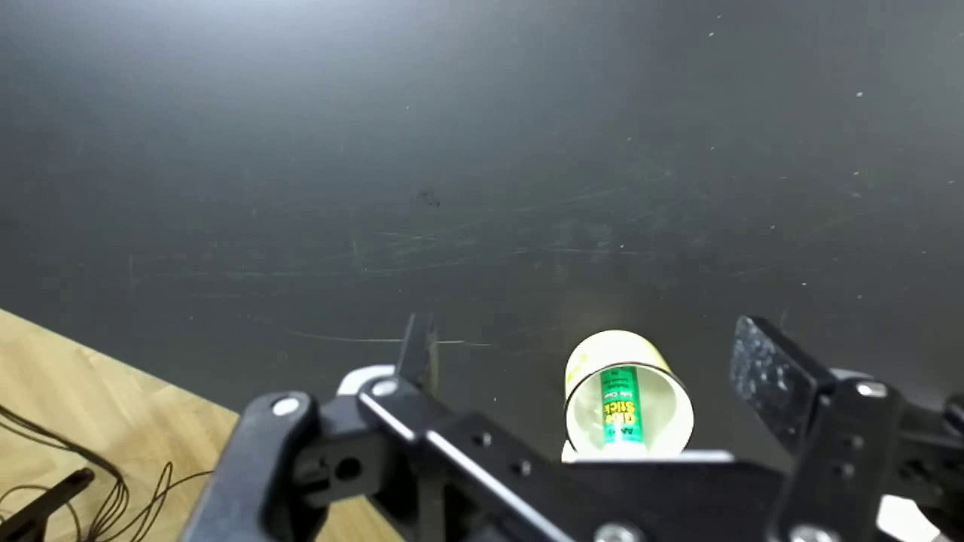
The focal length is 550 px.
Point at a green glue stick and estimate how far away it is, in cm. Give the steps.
Location: (623, 441)
Edges: (603, 412), (639, 410)
Size in pixels = √((639 - 603)² + (412 - 410)²) = 36 px
Actual size ≈ 2.7 cm
Distance from the camera = focal length × actual size / size in pixels = 550 × 2.7 / 36 = 41.2 cm
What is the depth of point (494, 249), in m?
0.477
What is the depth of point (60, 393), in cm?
146.3
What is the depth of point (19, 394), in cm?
147.3
